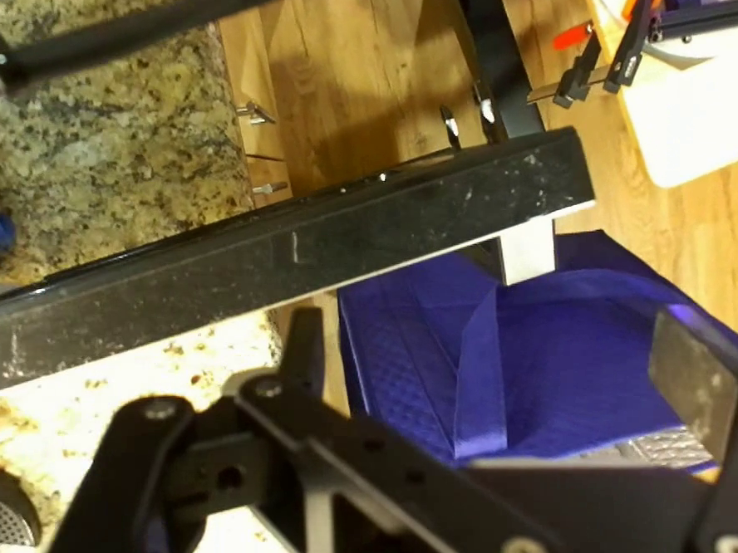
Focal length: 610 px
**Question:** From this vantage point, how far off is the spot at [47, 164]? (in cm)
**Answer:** ~50.7 cm

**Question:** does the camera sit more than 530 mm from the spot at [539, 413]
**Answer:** No

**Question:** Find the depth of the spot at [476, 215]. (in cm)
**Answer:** ~23.8 cm

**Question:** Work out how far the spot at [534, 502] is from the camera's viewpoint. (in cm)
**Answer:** ~8.8 cm

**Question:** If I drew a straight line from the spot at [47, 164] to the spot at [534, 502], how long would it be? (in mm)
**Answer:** ~525 mm

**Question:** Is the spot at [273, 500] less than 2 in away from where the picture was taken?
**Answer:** No

